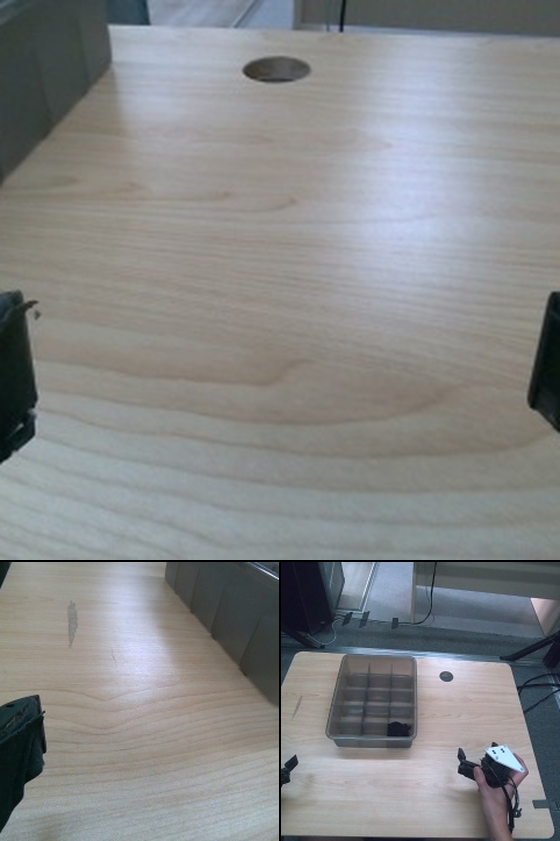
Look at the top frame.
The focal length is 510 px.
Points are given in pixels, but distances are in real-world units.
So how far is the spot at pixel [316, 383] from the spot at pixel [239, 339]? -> 0.033 m
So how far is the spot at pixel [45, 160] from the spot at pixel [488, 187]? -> 0.237 m
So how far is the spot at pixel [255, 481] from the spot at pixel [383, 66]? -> 0.317 m
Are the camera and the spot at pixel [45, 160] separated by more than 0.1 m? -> yes
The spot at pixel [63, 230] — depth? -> 0.231 m
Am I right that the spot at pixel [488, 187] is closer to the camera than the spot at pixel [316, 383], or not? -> no
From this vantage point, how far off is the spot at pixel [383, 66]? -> 0.371 m
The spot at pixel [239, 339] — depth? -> 0.188 m
